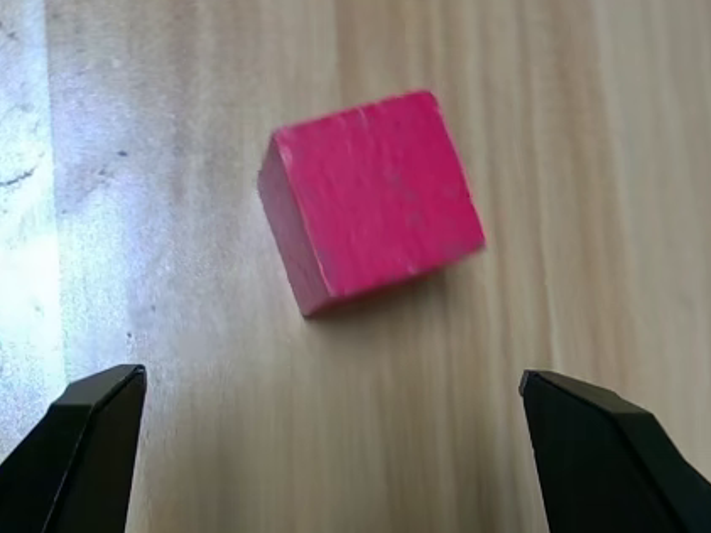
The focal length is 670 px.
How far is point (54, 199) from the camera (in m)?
0.179
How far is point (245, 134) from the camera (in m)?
0.187
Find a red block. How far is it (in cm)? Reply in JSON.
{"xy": [363, 186], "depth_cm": 14.9}
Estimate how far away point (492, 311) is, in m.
0.191
